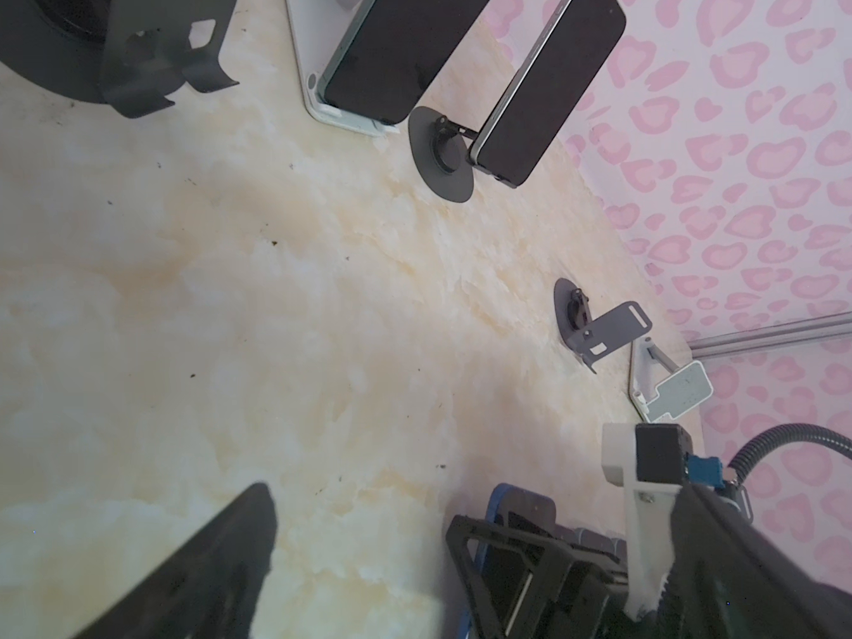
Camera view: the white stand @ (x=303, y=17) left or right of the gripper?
Left
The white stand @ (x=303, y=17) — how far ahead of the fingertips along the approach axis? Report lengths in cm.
~26.2 centimeters
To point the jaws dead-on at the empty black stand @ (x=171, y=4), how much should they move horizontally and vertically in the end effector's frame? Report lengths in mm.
Left: 115 millimeters, up: 98 millimeters
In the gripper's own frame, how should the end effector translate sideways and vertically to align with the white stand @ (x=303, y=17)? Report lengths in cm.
Left: 10.9 centimeters, up: 9.9 centimeters
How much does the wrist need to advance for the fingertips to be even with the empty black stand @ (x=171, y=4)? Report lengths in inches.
~5.1 inches
